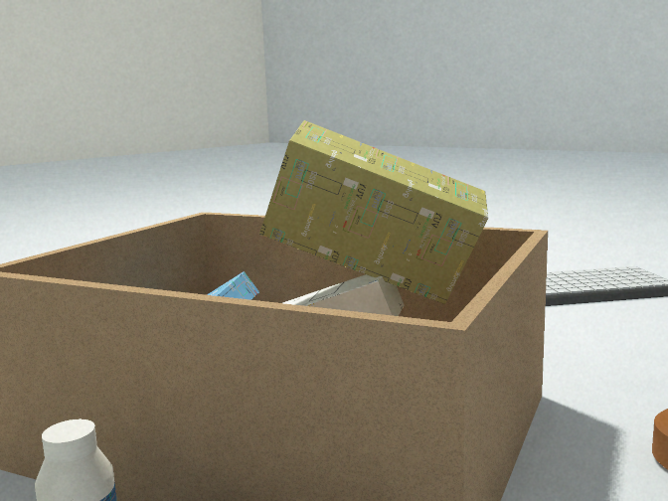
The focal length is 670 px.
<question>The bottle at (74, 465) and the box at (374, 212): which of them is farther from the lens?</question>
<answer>The box</answer>
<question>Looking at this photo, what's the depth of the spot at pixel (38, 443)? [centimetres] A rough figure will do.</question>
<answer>About 54 cm</answer>
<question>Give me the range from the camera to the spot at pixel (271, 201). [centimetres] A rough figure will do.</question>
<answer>About 57 cm</answer>
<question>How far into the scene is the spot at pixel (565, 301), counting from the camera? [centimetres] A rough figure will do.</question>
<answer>About 94 cm</answer>
